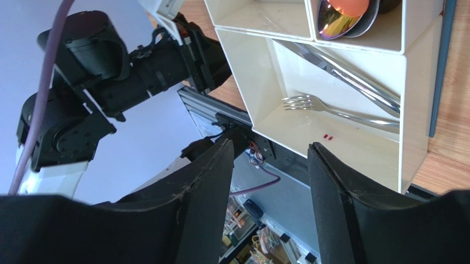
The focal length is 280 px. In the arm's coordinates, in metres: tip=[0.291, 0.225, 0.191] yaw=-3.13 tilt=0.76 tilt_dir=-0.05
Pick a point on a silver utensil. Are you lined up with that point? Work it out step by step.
Silver utensil: pixel (367, 87)
Spot straight below the gripper: (367, 54)
Offset right in the image ≈ -0.016 m
Offset up in the image ≈ -0.090 m
Image right, in the arm's axes = (cos(yaw), sin(yaw)) = (cos(-3.13), sin(-3.13)) = (-1.000, -0.012)
Image up, in the arm's axes = (-sin(yaw), cos(yaw)) = (0.012, -1.000)
Move = offset right · image right + offset up · image up = -0.016 · (-1.000, -0.012) + (-0.090) · (0.012, -1.000) = (0.015, 0.090) m
Goal = tip + move = (0.291, 0.225) + (0.015, 0.090) = (0.306, 0.315) m
Distance to move = √(0.015² + 0.090²) = 0.091 m
Lined up (within 0.02 m)? 0.091 ≥ 0.02, so no
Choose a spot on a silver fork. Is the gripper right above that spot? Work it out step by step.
Silver fork: pixel (308, 102)
Spot straight below the gripper: (367, 54)
Offset right in the image ≈ -0.092 m
Offset up in the image ≈ -0.171 m
Image right, in the arm's axes = (cos(yaw), sin(yaw)) = (cos(-3.13), sin(-3.13)) = (-1.000, -0.012)
Image up, in the arm's axes = (-sin(yaw), cos(yaw)) = (0.012, -1.000)
Move = offset right · image right + offset up · image up = -0.092 · (-1.000, -0.012) + (-0.171) · (0.012, -1.000) = (0.090, 0.172) m
Goal = tip + move = (0.291, 0.225) + (0.090, 0.172) = (0.381, 0.397) m
Distance to move = √(0.090² + 0.172²) = 0.194 m
Lined up (within 0.02 m)? 0.194 ≥ 0.02, so no
